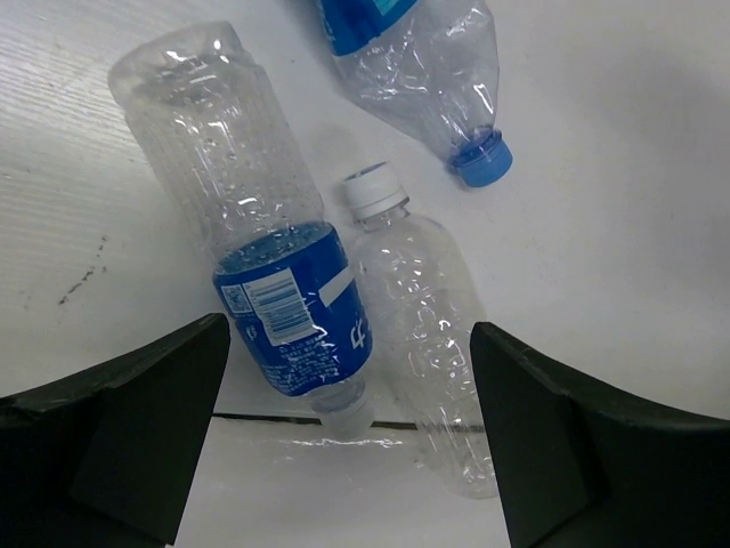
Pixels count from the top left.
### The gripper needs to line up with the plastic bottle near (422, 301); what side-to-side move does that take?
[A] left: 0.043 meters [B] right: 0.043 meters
[B]

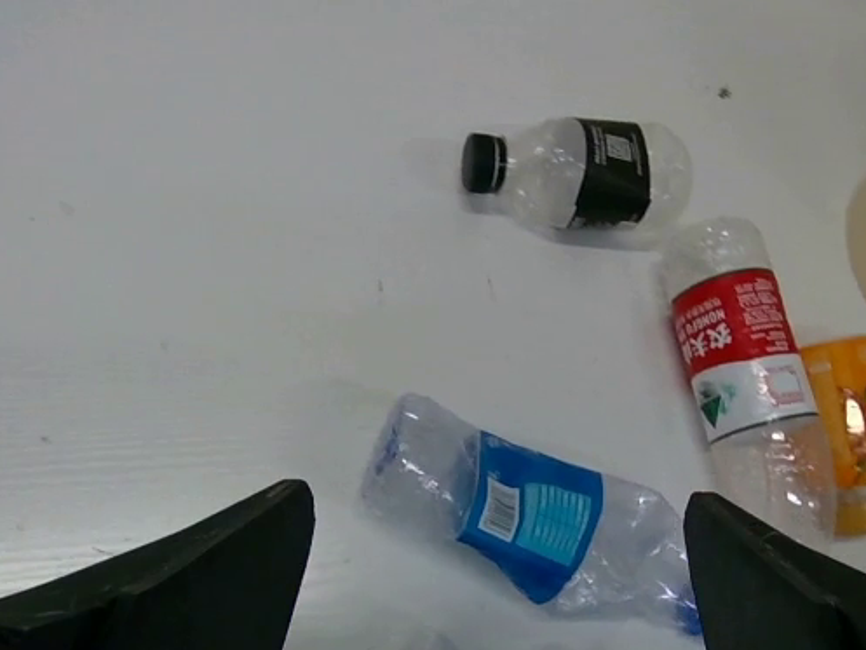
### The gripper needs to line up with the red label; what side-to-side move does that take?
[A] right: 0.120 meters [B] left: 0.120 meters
[A]

